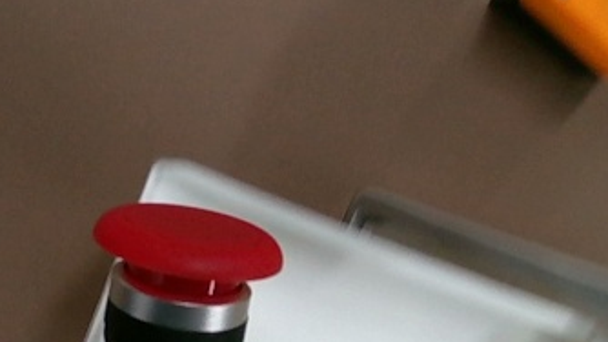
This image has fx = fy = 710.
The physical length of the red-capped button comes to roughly 0.038 m.
